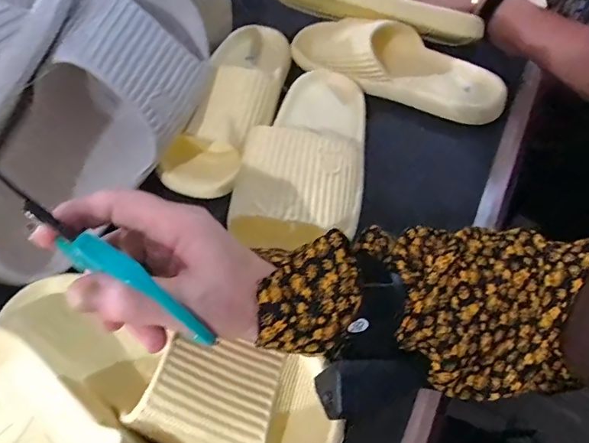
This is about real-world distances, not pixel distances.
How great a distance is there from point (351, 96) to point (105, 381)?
342 millimetres

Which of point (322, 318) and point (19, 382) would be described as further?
point (19, 382)

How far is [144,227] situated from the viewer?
22.8cm

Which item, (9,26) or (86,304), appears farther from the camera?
(9,26)

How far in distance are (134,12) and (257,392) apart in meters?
0.29

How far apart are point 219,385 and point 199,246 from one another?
0.296 feet

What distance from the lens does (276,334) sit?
0.24m

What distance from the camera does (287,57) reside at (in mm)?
525

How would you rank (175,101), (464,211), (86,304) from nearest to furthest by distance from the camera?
(86,304) < (175,101) < (464,211)

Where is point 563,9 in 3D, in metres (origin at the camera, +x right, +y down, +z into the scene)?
(0.433, -0.341, 0.667)

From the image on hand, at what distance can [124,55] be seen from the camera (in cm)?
33.0

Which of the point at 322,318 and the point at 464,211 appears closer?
the point at 322,318

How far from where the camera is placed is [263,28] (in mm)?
535

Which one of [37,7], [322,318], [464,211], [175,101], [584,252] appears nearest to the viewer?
[322,318]

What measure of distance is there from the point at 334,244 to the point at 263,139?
0.463 ft

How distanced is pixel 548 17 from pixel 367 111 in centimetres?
30.4

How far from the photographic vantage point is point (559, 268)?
269 millimetres

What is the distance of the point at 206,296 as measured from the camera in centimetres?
21.8

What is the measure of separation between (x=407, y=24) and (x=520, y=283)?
329 millimetres

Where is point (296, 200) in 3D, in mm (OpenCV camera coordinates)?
(2, -16, 348)

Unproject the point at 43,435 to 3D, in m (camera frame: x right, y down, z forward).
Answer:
(-0.145, 0.124, 0.265)

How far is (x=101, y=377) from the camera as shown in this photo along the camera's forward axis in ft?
0.96

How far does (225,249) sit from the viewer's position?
23.9cm
